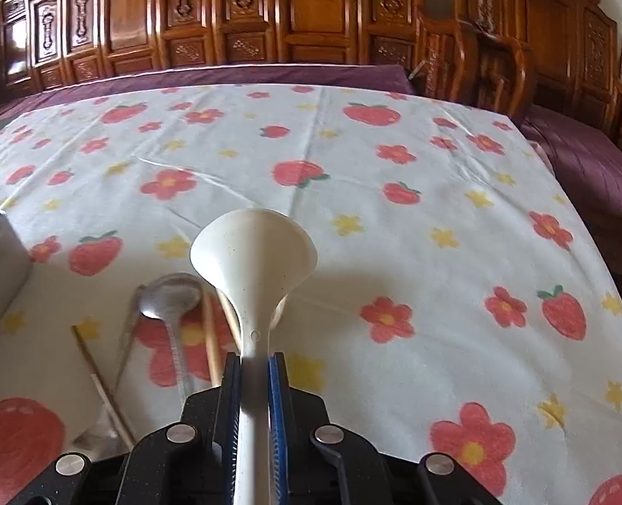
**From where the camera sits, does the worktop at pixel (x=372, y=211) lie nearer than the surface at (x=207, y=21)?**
Yes

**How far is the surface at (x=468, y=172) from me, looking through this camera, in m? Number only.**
0.364

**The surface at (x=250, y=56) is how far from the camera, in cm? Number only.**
108.7

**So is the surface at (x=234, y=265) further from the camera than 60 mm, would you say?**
Yes

